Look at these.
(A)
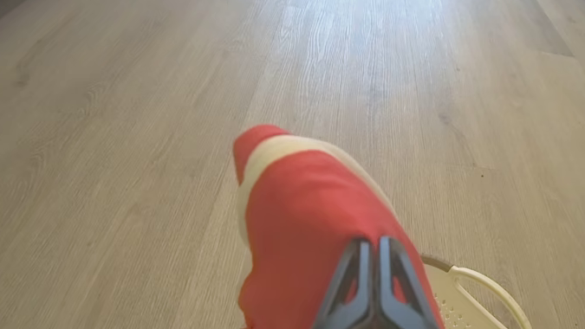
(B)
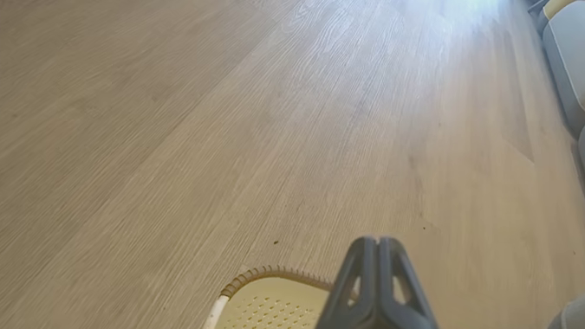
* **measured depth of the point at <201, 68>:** 82.6 centimetres
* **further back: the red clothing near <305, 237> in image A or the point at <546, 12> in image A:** the point at <546, 12> in image A
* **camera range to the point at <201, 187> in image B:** 66.8 centimetres
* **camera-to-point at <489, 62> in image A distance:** 114.3 centimetres
